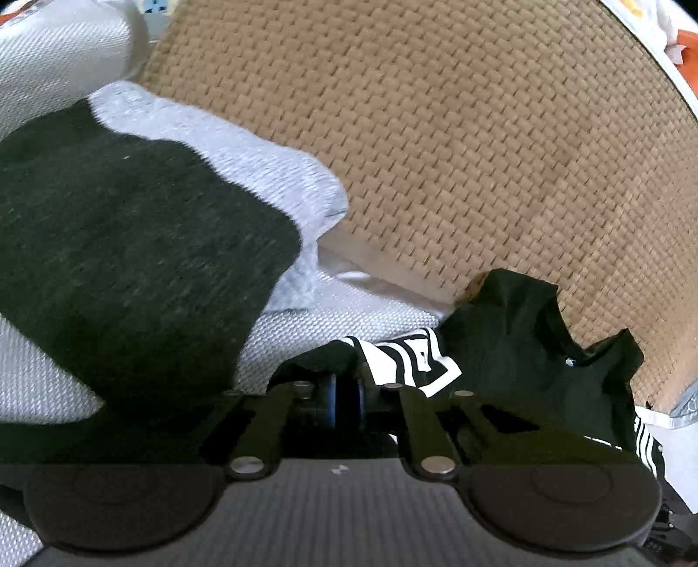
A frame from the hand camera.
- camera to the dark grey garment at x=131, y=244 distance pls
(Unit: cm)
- That's 12.1cm.
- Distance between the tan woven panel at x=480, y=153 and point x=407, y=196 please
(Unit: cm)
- My estimate is 8.1cm.
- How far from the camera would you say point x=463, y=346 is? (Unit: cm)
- Point x=463, y=346 sits about 27.4cm away.
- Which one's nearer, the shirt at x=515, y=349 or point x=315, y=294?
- Point x=315, y=294 is closest.
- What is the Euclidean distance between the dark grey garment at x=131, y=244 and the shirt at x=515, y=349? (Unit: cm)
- roughly 32.3cm
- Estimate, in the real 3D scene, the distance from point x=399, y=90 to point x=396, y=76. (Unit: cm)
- Estimated: 1.4cm.
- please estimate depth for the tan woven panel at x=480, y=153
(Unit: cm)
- I'd estimate 26.2cm.
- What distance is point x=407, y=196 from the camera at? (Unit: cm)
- That's 28.8cm.
